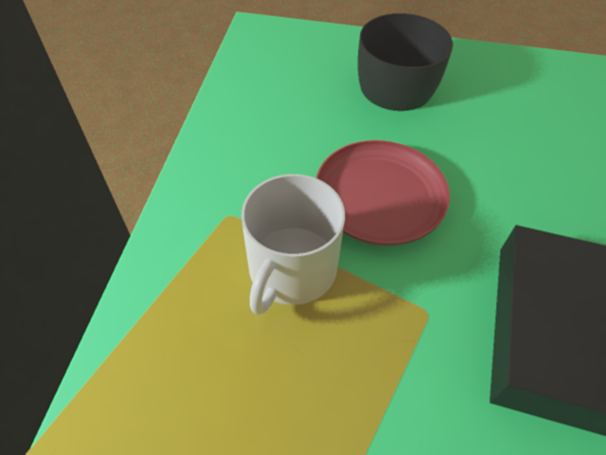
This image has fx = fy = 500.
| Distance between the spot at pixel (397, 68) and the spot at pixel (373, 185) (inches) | 5 |
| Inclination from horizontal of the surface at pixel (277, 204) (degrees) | 90 |
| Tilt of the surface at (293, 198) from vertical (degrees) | 0 |
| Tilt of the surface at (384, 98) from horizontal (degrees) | 79 |
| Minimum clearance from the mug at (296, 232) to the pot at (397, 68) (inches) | 8 |
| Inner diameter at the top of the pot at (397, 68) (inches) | 4 |
